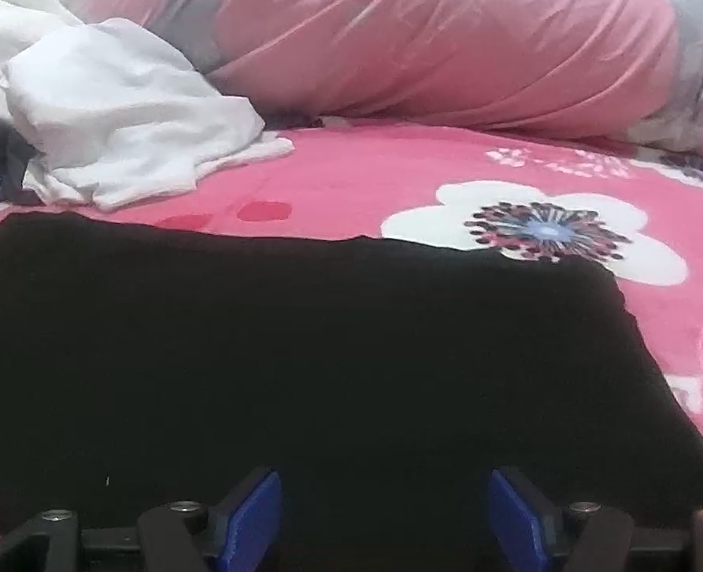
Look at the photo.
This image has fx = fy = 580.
Relative to the camera, pixel column 491, row 90 sits at a depth of 68.8 cm.
The actual distance between pixel column 464, row 319 and pixel column 239, row 160 is close to 38.5 cm.
Measured from the camera, the farther of pixel column 239, row 160 and pixel column 480, row 388 is pixel column 239, row 160.
Pixel column 464, row 319 sits 28.8 cm from the camera.
In camera coordinates, pixel column 188, row 380 has a depth of 25.0 cm.
Checking pixel column 576, row 556 against pixel column 675, row 18, the farther from the camera turns out to be pixel column 675, row 18.
Going straight from pixel column 576, row 556 to pixel column 491, row 90 covers 68.9 cm.
